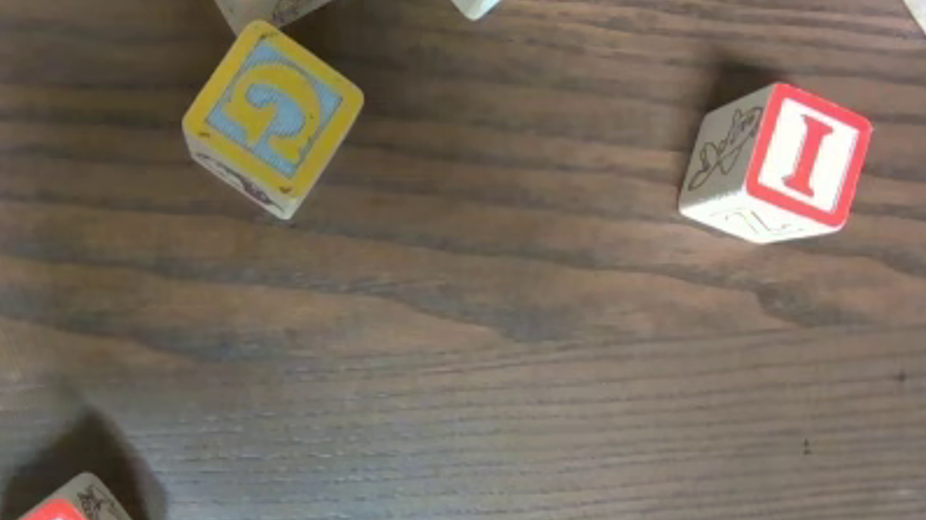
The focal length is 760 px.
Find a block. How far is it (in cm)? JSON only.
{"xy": [274, 110], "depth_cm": 16.6}
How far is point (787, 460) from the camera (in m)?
0.23
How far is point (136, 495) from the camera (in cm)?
19.3
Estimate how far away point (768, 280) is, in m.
0.22
